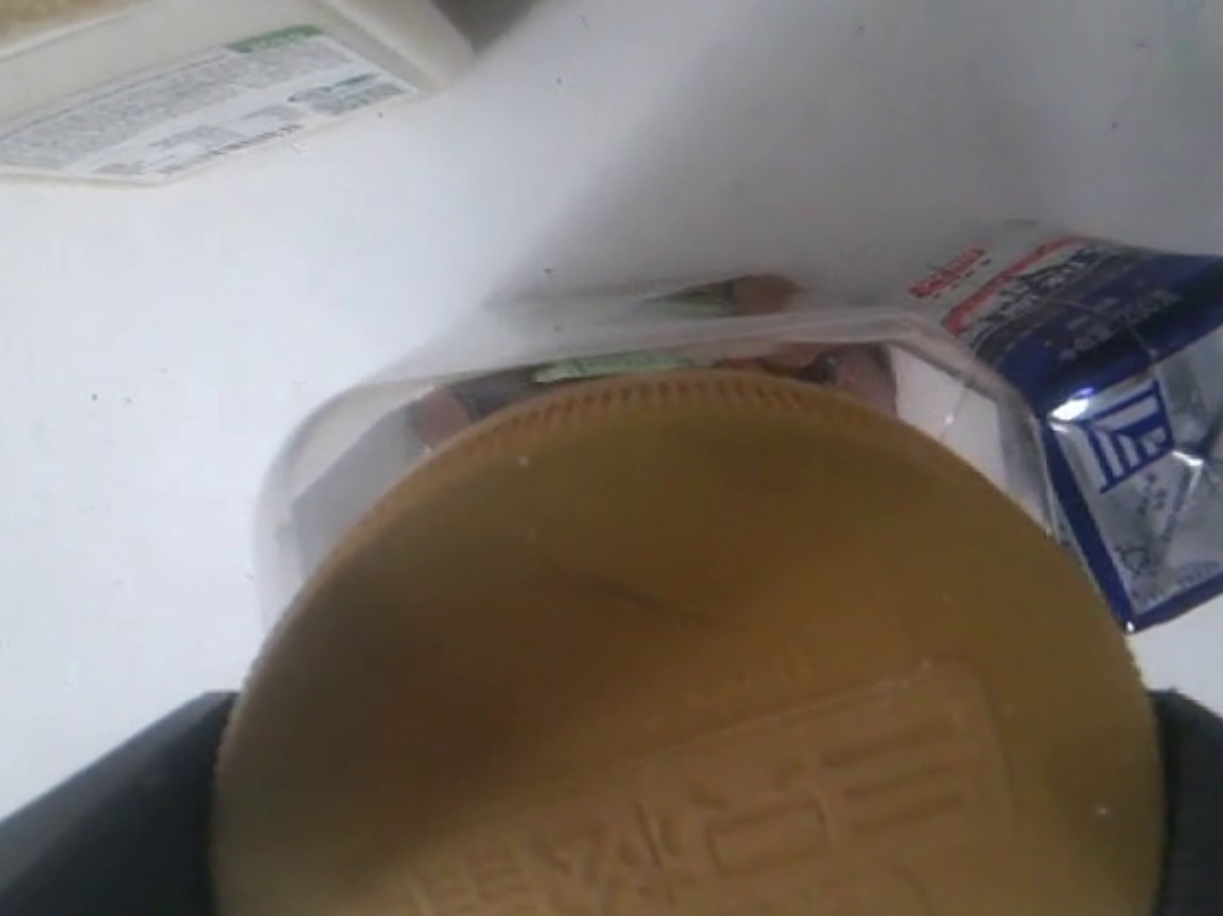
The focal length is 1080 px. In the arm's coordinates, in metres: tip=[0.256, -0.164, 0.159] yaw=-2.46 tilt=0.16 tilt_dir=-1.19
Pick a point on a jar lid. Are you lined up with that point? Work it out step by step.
Jar lid: at (694, 727)
Spot straight below the gripper: (692, 770)
Error right in the picture ≈ -0.001 m
Error up in the picture ≈ 0.015 m
Picture right, in the arm's axes = (cos(yaw), sin(yaw)) = (cos(-2.46), sin(-2.46)) = (-0.777, -0.630)
Picture up, in the arm's axes = (-sin(yaw), cos(yaw)) = (0.630, -0.777)
Move = error right · picture right + error up · picture up = -0.001 · (-0.777, -0.630) + 0.015 · (0.630, -0.777) = (0.010, -0.011) m
New position = tip + move = (0.256, -0.164) + (0.010, -0.011) = (0.266, -0.175) m
Distance to move = √(0.010² + (-0.011)²) = 0.015 m
Lined up (within 0.02 m)? 0.015 < 0.02, so yes
